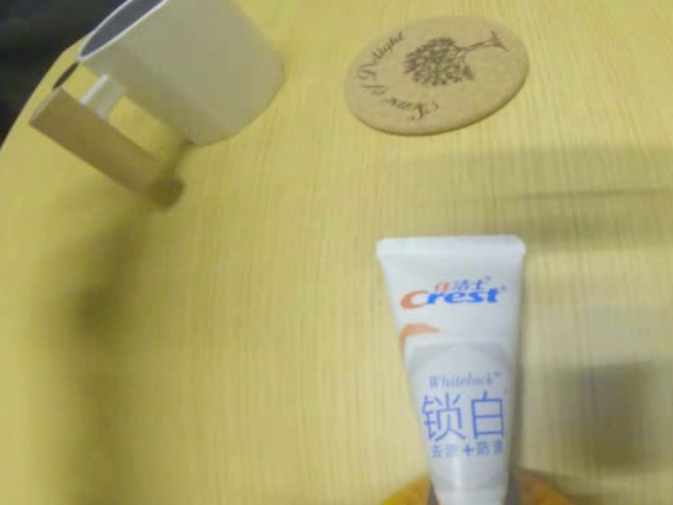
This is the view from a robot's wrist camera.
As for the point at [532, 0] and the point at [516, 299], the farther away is the point at [532, 0].
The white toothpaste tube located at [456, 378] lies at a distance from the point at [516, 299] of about 3.8 cm.
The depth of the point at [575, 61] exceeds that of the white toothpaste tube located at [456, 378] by 5.6 cm.
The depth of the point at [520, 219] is 16.7 cm.
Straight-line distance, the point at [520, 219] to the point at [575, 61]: 10.5 cm.
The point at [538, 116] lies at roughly 18.1 cm from the camera.
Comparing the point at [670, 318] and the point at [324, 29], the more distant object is the point at [324, 29].
